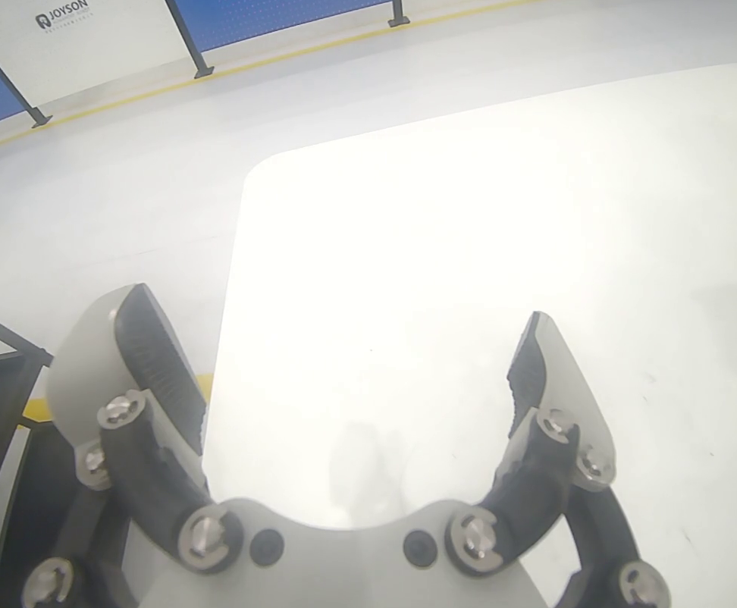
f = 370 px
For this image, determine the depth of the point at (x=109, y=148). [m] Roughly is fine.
I'd estimate 2.23 metres.
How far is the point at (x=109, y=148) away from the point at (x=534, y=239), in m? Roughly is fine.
Close to 2.85 metres.
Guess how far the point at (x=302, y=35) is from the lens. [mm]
The camera is 2503 millimetres from the point at (x=302, y=35).
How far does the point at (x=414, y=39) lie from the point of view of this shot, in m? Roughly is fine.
Its depth is about 2.29 metres.
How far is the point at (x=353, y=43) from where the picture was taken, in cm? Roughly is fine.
Around 243 centimetres.
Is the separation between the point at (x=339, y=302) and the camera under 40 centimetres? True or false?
true
